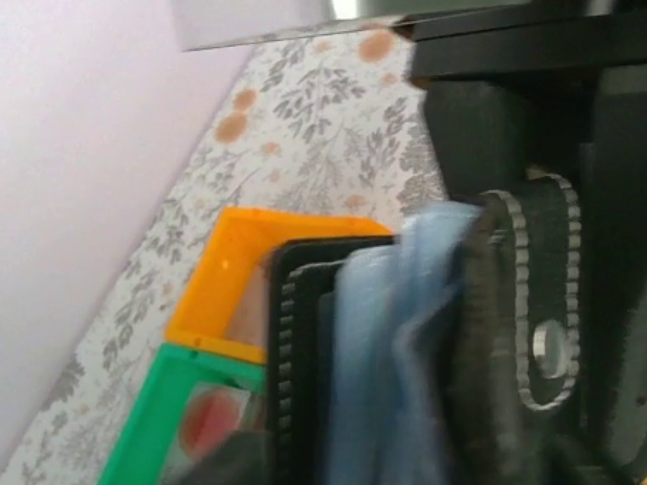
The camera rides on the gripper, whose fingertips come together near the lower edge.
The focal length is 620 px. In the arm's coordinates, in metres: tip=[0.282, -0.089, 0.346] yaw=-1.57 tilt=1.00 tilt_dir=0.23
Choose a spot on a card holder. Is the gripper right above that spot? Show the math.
Card holder: at (308, 260)
Going straight down, the gripper lands at: (408, 467)
Error right in the image ≈ -0.011 m
Error up in the image ≈ 0.030 m
Image right, in the arm's axes = (cos(yaw), sin(yaw)) = (cos(-1.57), sin(-1.57)) = (0.001, -1.000)
Image up, in the arm's axes = (-sin(yaw), cos(yaw)) = (1.000, 0.001)
Move = error right * image right + error up * image up = -0.011 * (0.001, -1.000) + 0.030 * (1.000, 0.001) = (0.030, 0.011) m
New position = tip + move = (0.282, -0.089) + (0.030, 0.011) = (0.312, -0.078) m
Length of the move = sqrt(0.030^2 + 0.011^2) = 0.032 m
Lined up (within 0.02 m)? 0.032 >= 0.02, so no
